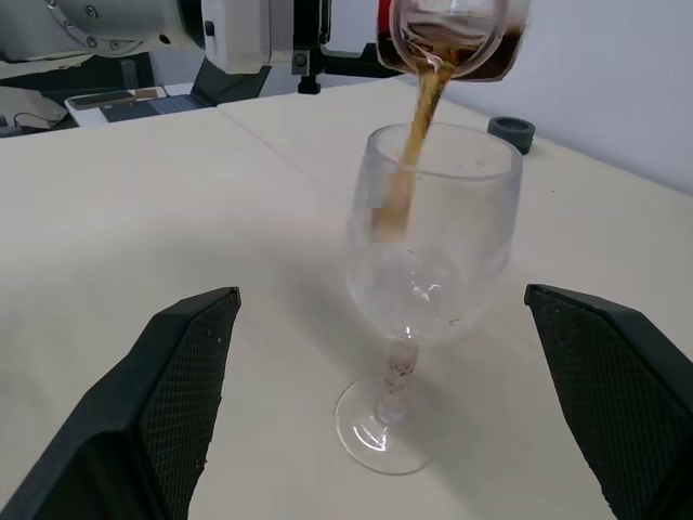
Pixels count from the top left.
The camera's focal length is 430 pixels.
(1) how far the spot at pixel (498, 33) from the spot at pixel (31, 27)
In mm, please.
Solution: Roughly 237 mm.
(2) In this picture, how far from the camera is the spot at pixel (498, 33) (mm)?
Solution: Roughly 169 mm.
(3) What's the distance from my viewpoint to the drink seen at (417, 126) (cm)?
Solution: Roughly 18.6 cm.
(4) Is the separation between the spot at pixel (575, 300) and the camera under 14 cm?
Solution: Yep.
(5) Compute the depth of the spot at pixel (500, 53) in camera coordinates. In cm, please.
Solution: Roughly 17.6 cm.
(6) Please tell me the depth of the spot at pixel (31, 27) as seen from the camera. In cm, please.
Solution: Roughly 22.7 cm.
